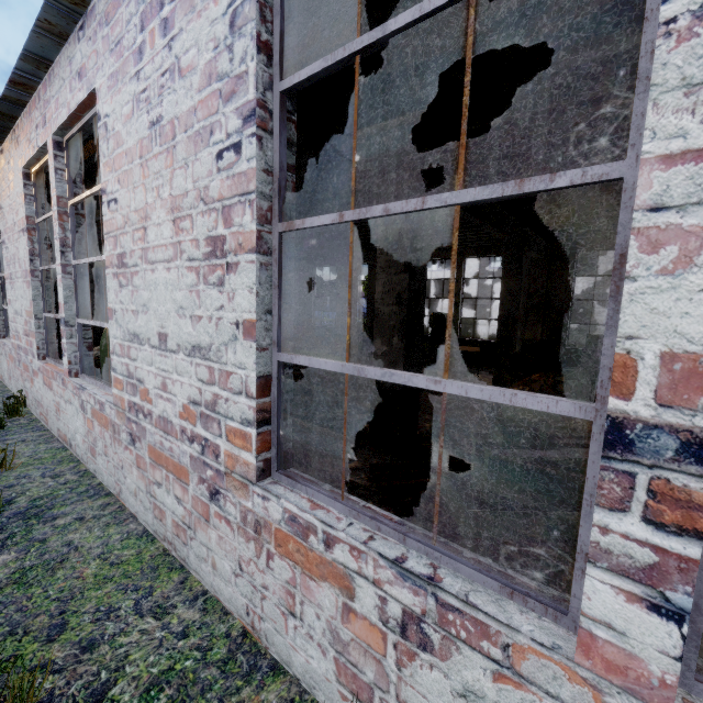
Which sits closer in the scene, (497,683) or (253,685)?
(497,683)

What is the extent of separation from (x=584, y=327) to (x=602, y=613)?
22422 millimetres

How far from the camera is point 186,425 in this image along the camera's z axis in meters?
2.78

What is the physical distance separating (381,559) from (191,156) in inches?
108

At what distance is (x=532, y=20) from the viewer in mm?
3062

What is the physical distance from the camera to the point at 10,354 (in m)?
7.87

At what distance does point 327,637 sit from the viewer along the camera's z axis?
1.92m

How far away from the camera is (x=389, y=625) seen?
1.64 meters

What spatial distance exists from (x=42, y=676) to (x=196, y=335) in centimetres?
222

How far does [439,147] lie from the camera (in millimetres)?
5316

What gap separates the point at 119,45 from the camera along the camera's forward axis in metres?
3.01

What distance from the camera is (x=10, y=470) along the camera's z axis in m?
4.52

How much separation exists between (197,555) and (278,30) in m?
3.64

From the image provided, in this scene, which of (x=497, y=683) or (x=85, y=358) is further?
(x=85, y=358)

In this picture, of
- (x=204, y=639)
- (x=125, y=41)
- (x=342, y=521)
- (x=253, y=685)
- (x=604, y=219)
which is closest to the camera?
(x=342, y=521)

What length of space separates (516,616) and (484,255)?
1341cm

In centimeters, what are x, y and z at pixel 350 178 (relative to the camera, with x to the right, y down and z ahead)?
(-1, -323, 656)

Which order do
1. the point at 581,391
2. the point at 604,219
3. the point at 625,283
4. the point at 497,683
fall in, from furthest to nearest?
the point at 604,219 > the point at 581,391 > the point at 497,683 > the point at 625,283

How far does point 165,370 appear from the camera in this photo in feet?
9.64

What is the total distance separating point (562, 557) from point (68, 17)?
6466 millimetres

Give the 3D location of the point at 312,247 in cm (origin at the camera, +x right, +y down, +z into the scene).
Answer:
(-129, -344, 1166)

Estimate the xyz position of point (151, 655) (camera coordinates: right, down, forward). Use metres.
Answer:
(-1.28, 1.94, 2.24)

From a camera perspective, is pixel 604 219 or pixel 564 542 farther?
pixel 604 219
